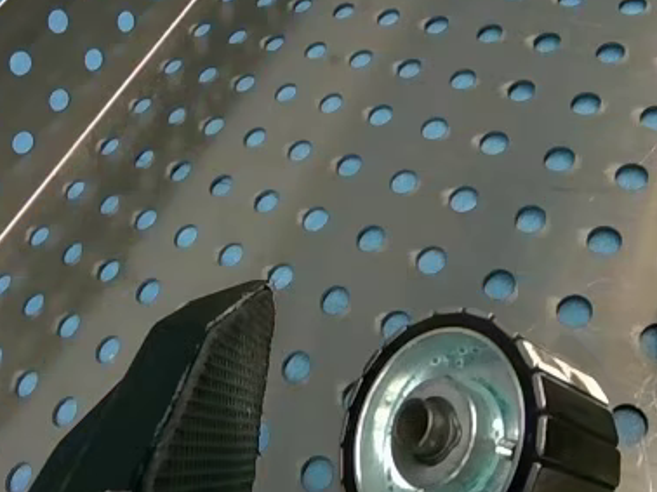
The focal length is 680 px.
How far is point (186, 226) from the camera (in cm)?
17.3
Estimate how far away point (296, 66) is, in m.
0.193
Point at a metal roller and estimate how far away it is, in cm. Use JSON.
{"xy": [482, 456], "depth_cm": 9.2}
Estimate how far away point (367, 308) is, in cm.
14.3
